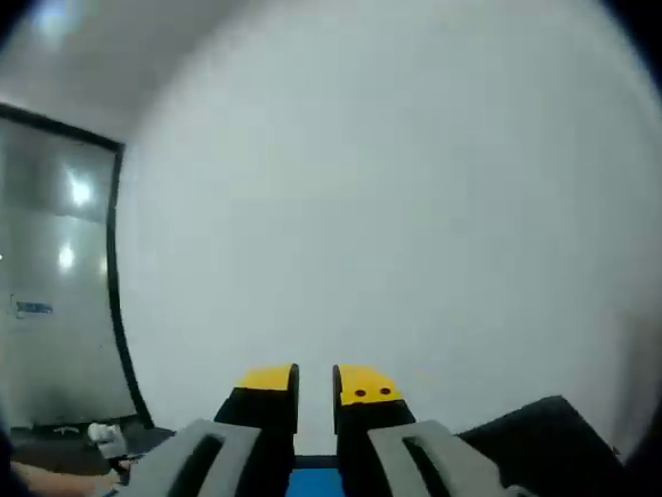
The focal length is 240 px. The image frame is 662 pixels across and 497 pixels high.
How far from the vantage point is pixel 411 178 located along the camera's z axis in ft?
1.08

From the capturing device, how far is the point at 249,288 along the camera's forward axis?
1.403 ft

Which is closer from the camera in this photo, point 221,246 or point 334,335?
point 334,335

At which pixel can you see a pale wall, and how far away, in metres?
(388, 208), 0.341 metres

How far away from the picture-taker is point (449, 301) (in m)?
0.29

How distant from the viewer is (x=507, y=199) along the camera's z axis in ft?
0.89

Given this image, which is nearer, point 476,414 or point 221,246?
point 476,414

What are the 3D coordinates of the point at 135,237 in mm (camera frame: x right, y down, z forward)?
(-729, -47, 687)

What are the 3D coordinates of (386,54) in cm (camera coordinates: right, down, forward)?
(11.8, -39.3, 36.4)

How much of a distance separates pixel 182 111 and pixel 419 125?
0.81 metres

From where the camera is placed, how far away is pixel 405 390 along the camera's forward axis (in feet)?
0.98

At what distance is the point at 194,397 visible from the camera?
481 millimetres

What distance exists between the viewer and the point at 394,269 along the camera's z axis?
0.33 metres

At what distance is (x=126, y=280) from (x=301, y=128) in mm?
894

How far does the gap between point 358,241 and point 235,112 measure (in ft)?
1.51

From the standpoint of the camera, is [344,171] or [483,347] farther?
[344,171]

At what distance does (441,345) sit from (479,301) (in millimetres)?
81

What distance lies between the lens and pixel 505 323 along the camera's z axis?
0.26 m
